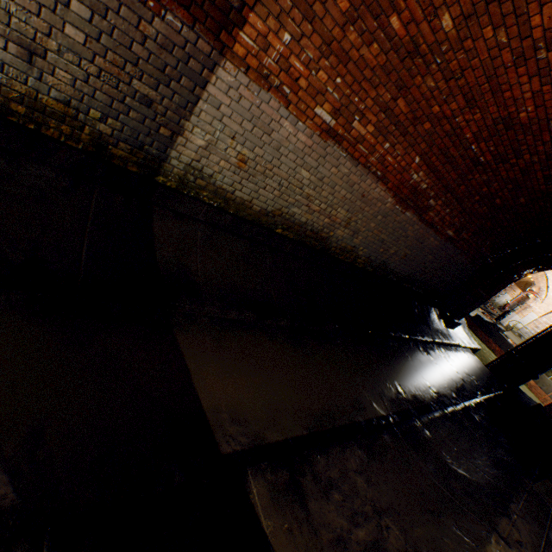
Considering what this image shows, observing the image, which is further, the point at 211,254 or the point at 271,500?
the point at 211,254

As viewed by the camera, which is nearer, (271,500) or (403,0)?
(271,500)

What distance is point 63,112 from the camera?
8.84ft

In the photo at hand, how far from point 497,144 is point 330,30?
3.58 metres

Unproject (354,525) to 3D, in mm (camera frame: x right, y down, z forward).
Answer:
(653, 2089, 2309)

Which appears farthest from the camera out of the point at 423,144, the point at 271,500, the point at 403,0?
the point at 423,144

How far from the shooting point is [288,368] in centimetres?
353

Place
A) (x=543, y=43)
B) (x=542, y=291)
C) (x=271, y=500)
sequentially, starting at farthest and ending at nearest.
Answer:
(x=542, y=291)
(x=543, y=43)
(x=271, y=500)

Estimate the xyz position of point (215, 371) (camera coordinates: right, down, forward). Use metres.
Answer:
(-0.62, 0.98, 2.83)

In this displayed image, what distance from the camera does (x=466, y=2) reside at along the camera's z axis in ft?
9.16

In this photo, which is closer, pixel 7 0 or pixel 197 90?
pixel 7 0

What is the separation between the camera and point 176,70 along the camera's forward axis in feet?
9.09

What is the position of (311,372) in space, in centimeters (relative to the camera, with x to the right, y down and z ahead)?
(49, 131, 377)

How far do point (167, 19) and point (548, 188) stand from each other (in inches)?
288

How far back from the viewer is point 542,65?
328 centimetres

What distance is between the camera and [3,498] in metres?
1.45

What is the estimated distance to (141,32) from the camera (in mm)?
2494

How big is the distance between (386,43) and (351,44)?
423mm

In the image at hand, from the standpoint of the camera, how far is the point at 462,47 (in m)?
3.21

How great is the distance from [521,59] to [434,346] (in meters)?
6.90

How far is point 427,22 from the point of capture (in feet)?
9.76

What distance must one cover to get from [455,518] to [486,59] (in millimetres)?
5193

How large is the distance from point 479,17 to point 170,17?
10.3 ft
